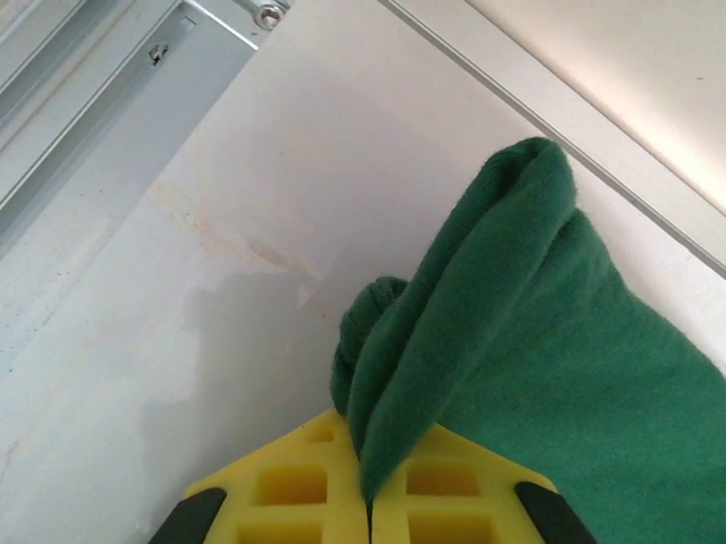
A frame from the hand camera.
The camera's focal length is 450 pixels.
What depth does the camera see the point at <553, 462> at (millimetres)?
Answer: 124 millimetres
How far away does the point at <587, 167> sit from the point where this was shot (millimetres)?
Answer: 159 millimetres
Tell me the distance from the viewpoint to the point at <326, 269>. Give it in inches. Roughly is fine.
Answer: 5 inches
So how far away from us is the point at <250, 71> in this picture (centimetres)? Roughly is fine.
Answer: 13 centimetres
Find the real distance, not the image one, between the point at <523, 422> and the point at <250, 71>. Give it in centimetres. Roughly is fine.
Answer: 12 centimetres
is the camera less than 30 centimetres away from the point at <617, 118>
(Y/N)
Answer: Y
